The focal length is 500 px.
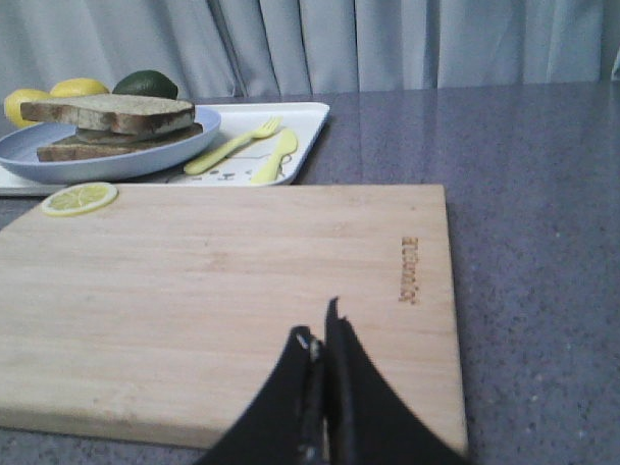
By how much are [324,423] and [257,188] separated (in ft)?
1.069

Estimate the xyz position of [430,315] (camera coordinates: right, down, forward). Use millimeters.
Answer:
(61, 42, 253)

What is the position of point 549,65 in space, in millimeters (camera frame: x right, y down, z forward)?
(322, -225, 678)

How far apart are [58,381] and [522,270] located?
26.0cm

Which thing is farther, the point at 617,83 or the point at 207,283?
the point at 617,83

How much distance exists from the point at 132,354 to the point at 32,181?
29.3 cm

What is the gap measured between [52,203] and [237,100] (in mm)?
394

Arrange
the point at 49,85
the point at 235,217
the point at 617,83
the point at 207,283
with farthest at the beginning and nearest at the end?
the point at 49,85 → the point at 617,83 → the point at 235,217 → the point at 207,283

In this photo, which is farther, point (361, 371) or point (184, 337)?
point (184, 337)

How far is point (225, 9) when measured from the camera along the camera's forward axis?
0.706 metres

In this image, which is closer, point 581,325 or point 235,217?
point 581,325

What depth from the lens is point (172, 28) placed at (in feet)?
2.480

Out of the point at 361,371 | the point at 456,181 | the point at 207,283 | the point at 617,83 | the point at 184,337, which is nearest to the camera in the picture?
the point at 361,371

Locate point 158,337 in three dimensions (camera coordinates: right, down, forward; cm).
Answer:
(-7.7, 5.3, 25.7)

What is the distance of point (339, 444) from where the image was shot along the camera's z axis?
0.076m

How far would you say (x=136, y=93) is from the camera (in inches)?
24.42

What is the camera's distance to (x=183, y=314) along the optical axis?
0.892ft

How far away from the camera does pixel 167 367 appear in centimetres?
23.7

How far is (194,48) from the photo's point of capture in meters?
0.759

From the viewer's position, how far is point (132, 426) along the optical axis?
0.215 m

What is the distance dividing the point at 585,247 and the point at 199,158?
1.137ft

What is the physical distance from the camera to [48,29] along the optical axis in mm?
781

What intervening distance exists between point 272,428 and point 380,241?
252mm
